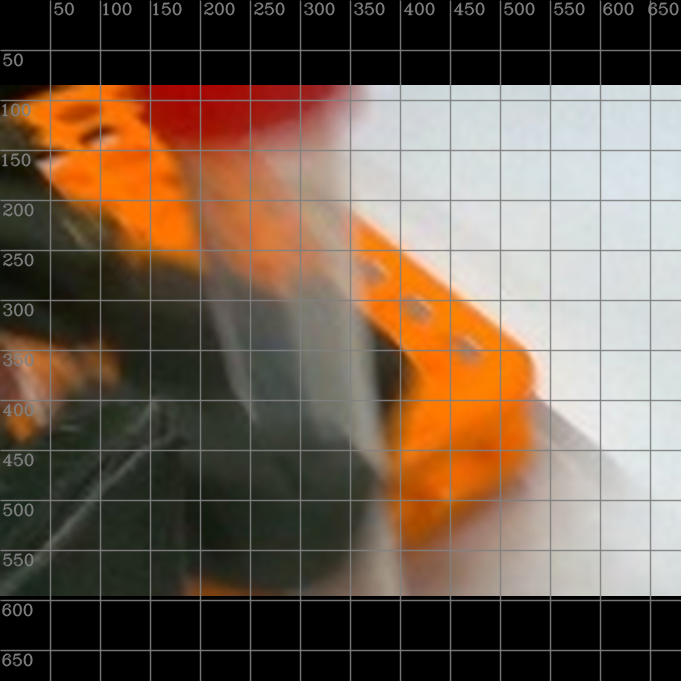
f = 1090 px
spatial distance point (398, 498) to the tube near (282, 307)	16.4 centimeters
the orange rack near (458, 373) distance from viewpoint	28.3 centimeters
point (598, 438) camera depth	31.5 centimeters
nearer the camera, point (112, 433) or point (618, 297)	point (112, 433)
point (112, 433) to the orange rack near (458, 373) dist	20.1 centimeters
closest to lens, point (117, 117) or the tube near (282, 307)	the tube near (282, 307)
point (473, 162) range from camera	44.1 centimeters
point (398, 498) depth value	27.9 centimeters
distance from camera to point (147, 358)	15.7 centimeters
